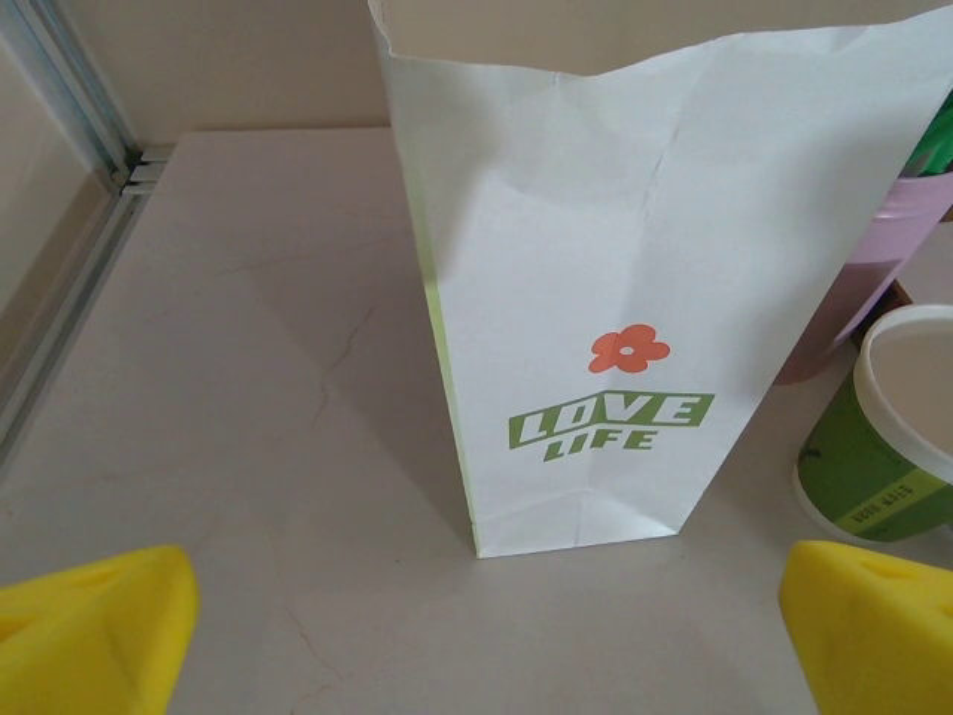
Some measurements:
If you faced the camera, which of your ears, right or left, would be farther from the pink cup? Return JSON.
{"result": "right"}
To set a sponge in the same half of the image as the pink cup, should the robot put it in the right or left half? Return JSON.
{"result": "right"}
